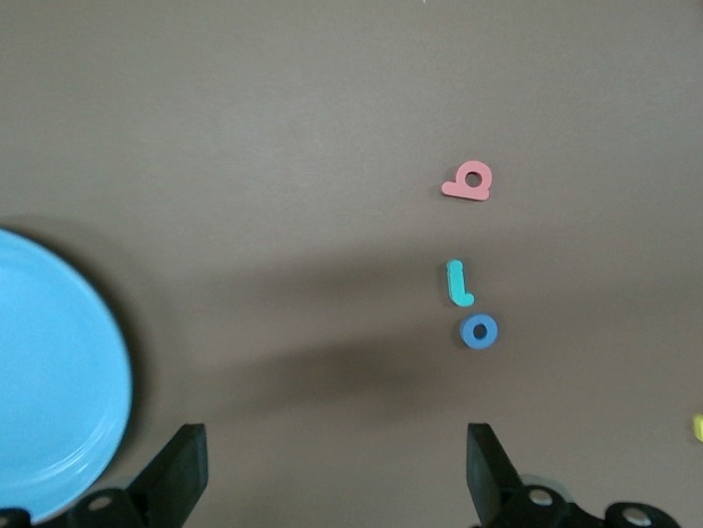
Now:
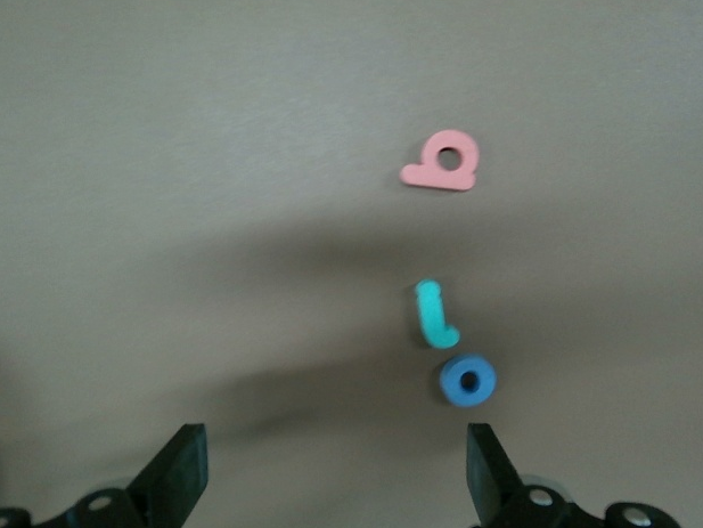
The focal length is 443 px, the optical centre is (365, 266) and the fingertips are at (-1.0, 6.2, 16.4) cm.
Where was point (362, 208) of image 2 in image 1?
[413, 209]
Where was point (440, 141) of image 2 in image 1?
[467, 168]
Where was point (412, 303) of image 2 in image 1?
[443, 274]
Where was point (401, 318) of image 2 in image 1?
[434, 286]
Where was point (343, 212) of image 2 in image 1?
[400, 211]
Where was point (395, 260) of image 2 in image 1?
[433, 245]
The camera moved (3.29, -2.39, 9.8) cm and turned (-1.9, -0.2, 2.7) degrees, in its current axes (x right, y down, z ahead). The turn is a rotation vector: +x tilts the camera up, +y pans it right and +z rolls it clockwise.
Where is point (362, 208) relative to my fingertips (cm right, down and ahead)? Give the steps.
In image 1: (413, 209)
Lens distortion: small
With the camera's turn undone = (413, 209) rotated by (1.9, 0.2, -2.7) degrees = (412, 192)
Shift in x = 412 - 362 = 50 px
Pixels from centre = 412 - 365 = 47 px
Depth = (focal length * move right - pixels from centre * move ahead) / shift = (443 * 3.29 - 47 * 9.8) / 50 = (1457.47 - 460.6) / 50 = 996.87 / 50 = 19.9 cm
Right of the camera = (x - centre x) * depth / focal length = (362 - 365) * 19.9 / 443 = -0.1 cm
Down from the camera = (y - centre y) * depth / focal length = (208 - 266) * 19.9 / 443 = -2.6 cm
Offset = (right, down, depth) - fingertips = (-0.1, -2.6, 19.9) - (-1.0, 6.2, 16.4) = (0.9, -8.8, 3.5) cm
Is that point where the fingertips would close? no
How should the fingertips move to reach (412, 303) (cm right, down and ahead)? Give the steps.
In image 1: (443, 274)
Lens distortion: small
With the camera's turn undone = (443, 274) rotated by (1.9, 0.2, -2.7) degrees = (445, 256)
Shift in y = 256 - 303 = -47 px
Pixels from centre = 256 - 266 = -10 px
Depth = (focal length * move down - pixels from centre * move ahead) / shift = (443 * (-2.39) - (-10) * 9.8) / (-47) = (-1058.77 - (-98)) / (-47) = -960.77 / (-47) = 20.4 cm
Right of the camera = (x - centre x) * depth / focal length = (412 - 365) * 20.4 / 443 = 2.2 cm
Down from the camera = (y - centre y) * depth / focal length = (303 - 266) * 20.4 / 443 = 1.7 cm
Offset = (right, down, depth) - fingertips = (2.2, 1.7, 20.4) - (-1.0, 6.2, 16.4) = (3.2, -4.5, 4.0) cm
Is that point where the fingertips would close? no
